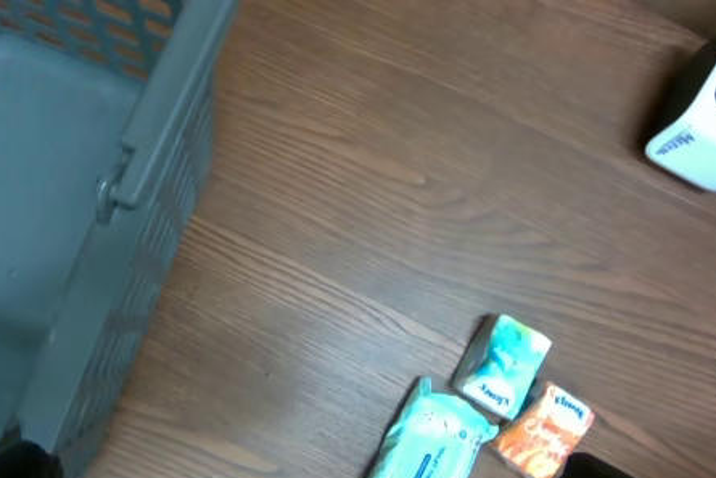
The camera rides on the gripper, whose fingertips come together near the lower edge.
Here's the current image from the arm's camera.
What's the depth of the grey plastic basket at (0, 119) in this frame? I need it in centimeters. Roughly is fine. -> 42
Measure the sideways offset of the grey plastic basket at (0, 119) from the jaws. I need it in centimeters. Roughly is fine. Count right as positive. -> -25
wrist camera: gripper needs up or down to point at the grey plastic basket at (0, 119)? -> up
